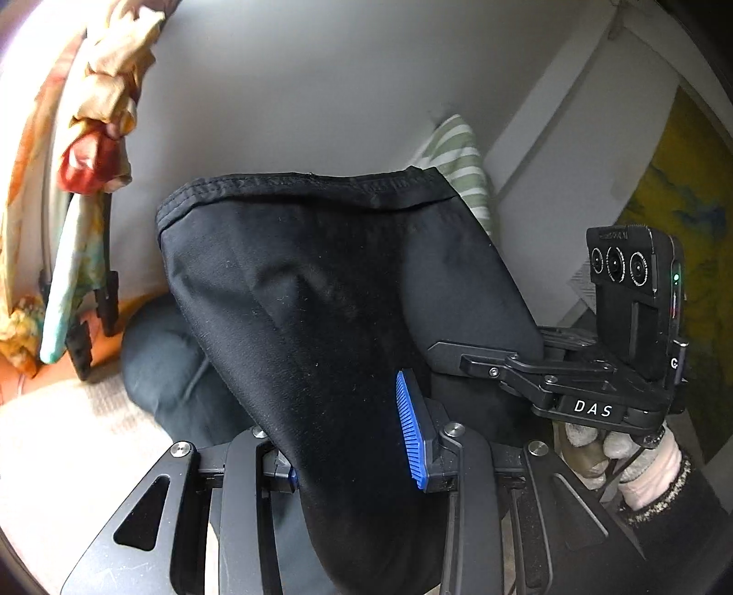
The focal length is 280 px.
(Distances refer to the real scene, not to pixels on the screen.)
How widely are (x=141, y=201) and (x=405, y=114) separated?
14.95 inches

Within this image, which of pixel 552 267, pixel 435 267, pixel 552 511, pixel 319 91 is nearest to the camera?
pixel 552 511

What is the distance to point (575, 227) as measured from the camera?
0.92m

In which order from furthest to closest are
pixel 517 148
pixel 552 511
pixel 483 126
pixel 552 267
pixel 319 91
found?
pixel 552 267
pixel 517 148
pixel 483 126
pixel 319 91
pixel 552 511

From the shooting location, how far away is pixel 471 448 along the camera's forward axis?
68 mm

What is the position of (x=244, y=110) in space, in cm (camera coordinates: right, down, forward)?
(-10.7, -17.6, 19.0)

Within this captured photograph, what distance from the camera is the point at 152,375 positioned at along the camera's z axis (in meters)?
0.16

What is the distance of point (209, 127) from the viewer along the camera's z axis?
0.18 metres

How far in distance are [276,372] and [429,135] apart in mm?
536

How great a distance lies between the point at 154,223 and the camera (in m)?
0.20

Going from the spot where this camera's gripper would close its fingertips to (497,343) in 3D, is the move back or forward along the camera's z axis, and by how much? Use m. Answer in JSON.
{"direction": "forward", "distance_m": 0.036}

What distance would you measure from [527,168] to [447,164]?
770mm

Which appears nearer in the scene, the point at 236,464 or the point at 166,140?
the point at 236,464

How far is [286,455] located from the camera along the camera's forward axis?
0.08 m

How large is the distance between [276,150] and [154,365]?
0.781 ft

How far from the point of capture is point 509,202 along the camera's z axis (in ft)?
3.28

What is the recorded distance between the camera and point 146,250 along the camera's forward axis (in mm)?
212

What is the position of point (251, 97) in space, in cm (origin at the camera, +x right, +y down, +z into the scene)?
(-10.0, -18.5, 18.3)

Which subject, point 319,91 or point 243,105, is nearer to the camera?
point 243,105

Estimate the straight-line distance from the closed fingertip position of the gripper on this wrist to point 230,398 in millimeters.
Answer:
92

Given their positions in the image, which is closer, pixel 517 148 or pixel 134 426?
pixel 134 426

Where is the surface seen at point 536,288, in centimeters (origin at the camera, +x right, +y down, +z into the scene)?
(74.1, -8.5, 107.3)

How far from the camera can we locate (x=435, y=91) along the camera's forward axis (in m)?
0.36

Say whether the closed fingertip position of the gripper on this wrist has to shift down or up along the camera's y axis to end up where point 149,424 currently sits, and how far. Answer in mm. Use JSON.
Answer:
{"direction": "down", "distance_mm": 61}

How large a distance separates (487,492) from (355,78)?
364mm

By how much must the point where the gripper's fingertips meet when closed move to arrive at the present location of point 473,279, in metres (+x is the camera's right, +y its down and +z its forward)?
(0.068, -0.053, 0.041)

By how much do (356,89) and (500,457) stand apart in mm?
361
